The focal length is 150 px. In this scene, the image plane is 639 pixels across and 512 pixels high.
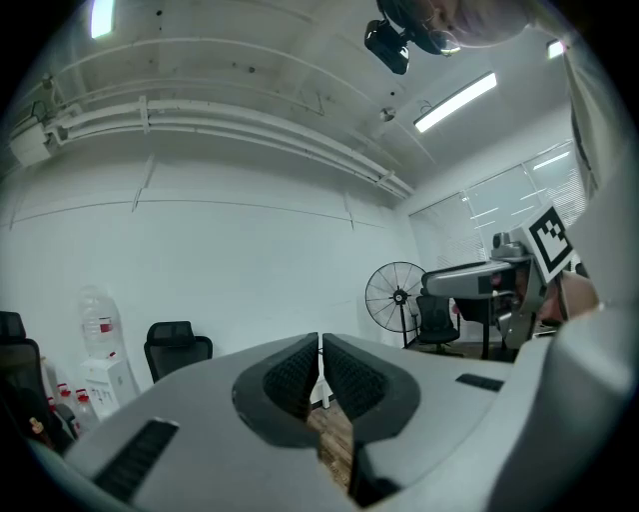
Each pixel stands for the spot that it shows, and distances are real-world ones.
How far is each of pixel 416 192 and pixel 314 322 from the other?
113.80 inches

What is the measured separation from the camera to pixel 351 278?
184.4cm

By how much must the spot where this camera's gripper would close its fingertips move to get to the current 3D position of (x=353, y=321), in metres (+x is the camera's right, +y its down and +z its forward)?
(0.403, 0.718, 1.578)

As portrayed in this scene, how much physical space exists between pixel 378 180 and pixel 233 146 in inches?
83.27

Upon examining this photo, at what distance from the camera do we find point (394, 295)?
158.5 centimetres

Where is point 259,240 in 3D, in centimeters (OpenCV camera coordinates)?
(-57.6, -15.6, 137.6)

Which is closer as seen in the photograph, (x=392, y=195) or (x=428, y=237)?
(x=428, y=237)

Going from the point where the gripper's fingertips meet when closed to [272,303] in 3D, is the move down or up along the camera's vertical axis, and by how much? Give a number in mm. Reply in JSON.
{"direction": "down", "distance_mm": 367}

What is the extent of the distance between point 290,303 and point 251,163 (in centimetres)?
167.2

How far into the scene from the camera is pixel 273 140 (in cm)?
132.3

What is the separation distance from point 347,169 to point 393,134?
160.0cm

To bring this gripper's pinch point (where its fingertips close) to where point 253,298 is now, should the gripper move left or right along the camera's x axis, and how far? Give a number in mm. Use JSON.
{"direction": "left", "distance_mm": 580}

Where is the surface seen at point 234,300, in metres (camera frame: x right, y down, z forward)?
(-0.708, 0.363, 1.129)

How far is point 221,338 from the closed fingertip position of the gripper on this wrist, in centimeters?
132.8

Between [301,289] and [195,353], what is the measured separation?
104.1 centimetres

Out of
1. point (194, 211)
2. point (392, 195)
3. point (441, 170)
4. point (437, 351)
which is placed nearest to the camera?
point (194, 211)

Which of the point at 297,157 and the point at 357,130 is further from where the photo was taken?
the point at 357,130

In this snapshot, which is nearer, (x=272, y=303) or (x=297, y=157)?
(x=272, y=303)

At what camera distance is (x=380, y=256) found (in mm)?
2286

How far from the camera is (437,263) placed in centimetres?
216.8

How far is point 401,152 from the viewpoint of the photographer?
265.4cm

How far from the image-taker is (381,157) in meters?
2.431

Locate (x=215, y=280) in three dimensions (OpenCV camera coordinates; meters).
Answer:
(-0.858, 0.195, 1.090)

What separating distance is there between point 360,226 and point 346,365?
2.285 m

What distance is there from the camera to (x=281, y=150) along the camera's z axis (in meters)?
1.851

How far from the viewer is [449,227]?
1.990 meters

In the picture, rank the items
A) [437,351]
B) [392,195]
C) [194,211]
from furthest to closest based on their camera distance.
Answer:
[392,195] > [437,351] > [194,211]
